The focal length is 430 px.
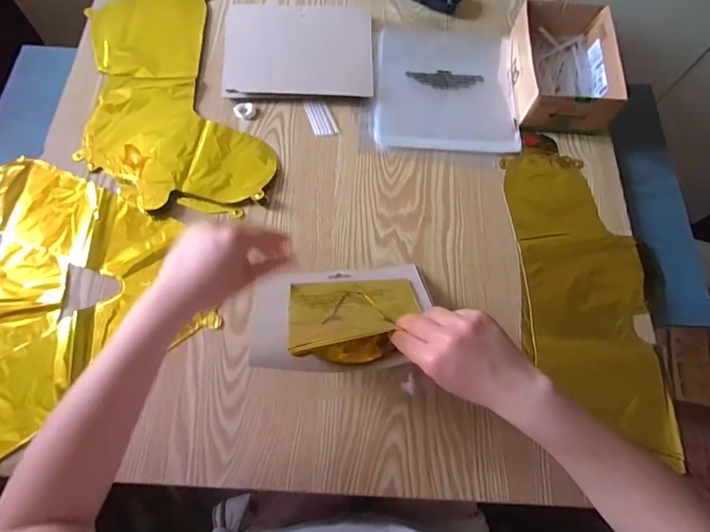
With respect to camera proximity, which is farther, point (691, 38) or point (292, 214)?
point (691, 38)

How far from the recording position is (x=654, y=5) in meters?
0.887

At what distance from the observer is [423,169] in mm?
615

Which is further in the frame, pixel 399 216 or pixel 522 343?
pixel 399 216

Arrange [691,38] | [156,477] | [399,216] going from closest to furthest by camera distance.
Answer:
1. [156,477]
2. [399,216]
3. [691,38]

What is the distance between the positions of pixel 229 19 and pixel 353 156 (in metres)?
0.320

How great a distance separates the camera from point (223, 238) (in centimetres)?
34.4

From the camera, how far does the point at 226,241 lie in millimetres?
342

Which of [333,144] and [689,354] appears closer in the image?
[333,144]

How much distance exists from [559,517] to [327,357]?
46.4cm

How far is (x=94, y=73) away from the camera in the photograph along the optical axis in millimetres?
644

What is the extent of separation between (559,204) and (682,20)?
24.17 inches

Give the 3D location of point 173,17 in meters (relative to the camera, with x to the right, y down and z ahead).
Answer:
(-0.288, -0.394, 0.689)

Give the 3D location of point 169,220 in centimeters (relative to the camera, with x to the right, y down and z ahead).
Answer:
(-24.3, -6.0, 56.4)

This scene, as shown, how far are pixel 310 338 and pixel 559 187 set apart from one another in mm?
418

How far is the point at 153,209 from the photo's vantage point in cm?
56.1

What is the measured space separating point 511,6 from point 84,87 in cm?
70.8

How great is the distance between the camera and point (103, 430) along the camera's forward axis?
0.325 metres

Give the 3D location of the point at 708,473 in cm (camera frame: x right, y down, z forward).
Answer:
(72.9, 42.9, 90.2)

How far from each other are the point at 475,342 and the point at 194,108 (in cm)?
51.7

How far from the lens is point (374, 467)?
1.534 feet

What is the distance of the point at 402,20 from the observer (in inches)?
28.52

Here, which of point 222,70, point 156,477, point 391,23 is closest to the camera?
point 156,477
